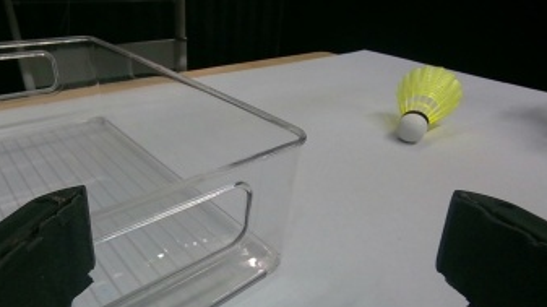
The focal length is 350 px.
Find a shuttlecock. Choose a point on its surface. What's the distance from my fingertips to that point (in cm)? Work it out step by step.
Where the fingertips would meet: pixel (262, 212), depth ≈ 11.4 cm
Shuttlecock: pixel (427, 101), depth ≈ 34.4 cm
Forward = object depth - fingertip depth = 34.4 - 11.4 = 23.0 cm
Right of the fingertips ≈ 18.3 cm
Down from the fingertips ≈ -9.3 cm
Distance = √(forward² + right² + down²) = √(23.0² + 18.3² + (-9.3)²) = 30.8 cm
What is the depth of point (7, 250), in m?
0.061
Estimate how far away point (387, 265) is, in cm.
20.2
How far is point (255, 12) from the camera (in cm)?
165.4
